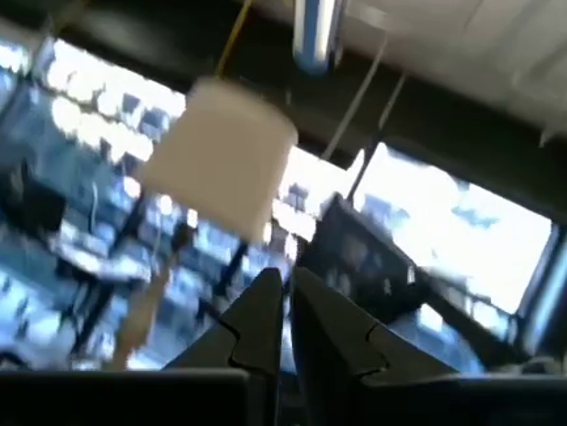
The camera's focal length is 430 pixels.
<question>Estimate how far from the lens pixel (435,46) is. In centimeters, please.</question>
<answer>313.7 centimeters</answer>
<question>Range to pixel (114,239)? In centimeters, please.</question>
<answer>330.5 centimeters</answer>
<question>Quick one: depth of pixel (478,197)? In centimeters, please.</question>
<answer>358.4 centimeters</answer>
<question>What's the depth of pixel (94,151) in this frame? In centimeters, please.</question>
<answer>345.9 centimeters</answer>
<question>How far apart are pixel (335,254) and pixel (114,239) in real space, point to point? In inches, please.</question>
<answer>96.2 inches</answer>
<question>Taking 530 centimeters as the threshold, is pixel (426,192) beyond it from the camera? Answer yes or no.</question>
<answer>No</answer>
